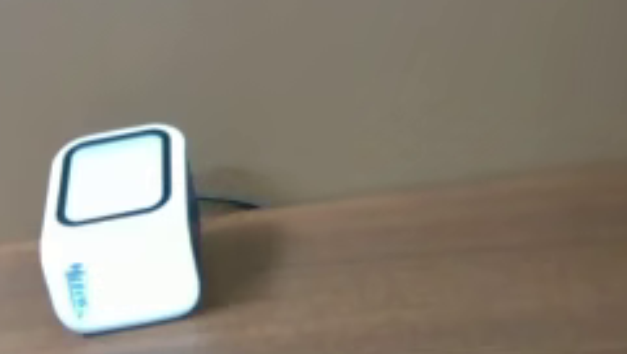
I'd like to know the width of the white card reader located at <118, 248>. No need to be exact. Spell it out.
nine centimetres

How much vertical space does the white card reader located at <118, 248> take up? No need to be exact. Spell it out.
nine centimetres

